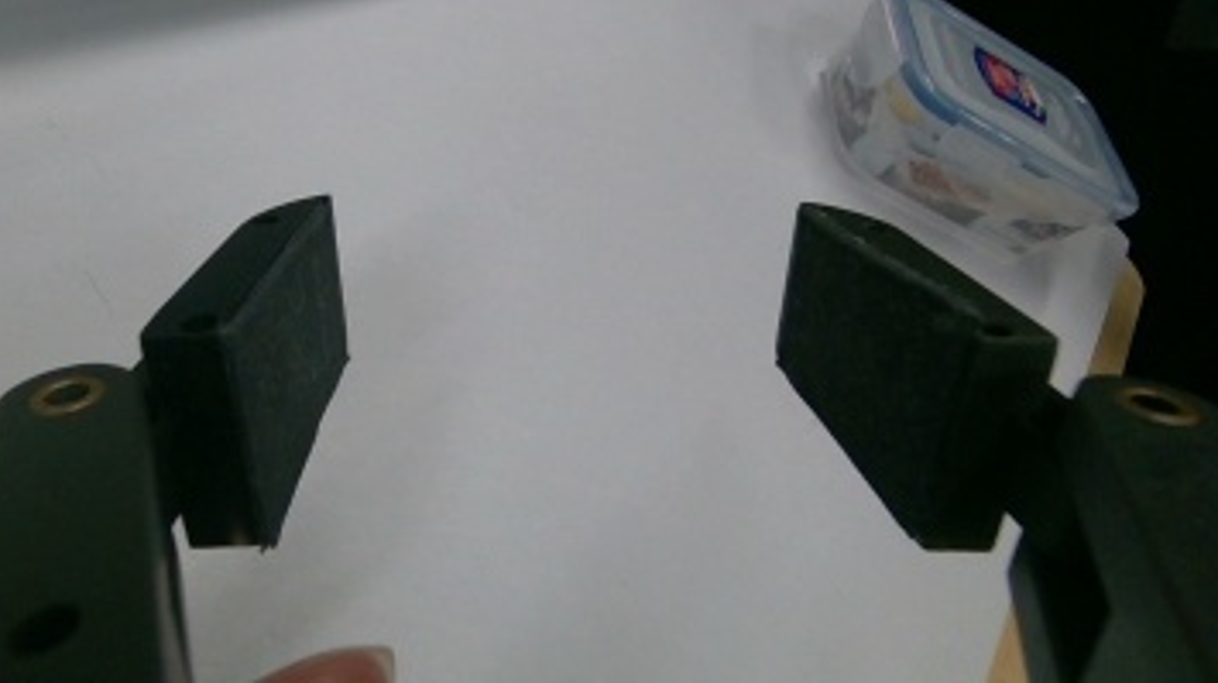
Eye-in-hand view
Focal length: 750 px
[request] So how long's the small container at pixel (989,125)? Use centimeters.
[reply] 13.3
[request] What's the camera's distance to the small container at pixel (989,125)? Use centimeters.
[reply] 28.8
